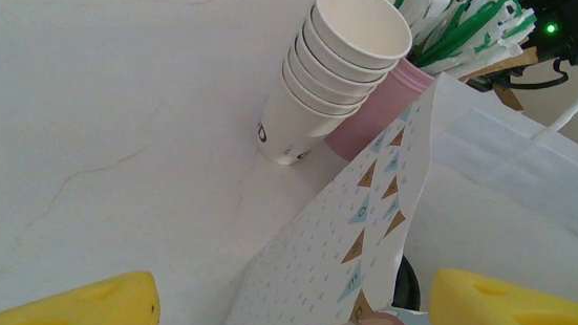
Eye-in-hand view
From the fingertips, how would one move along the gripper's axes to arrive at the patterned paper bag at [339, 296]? 1.7cm right, 4.3cm down and 3.9cm forward
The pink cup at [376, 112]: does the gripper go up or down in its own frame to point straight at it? down
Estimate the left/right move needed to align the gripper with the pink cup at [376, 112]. 9.1cm right
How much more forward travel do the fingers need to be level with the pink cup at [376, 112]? about 34.0cm
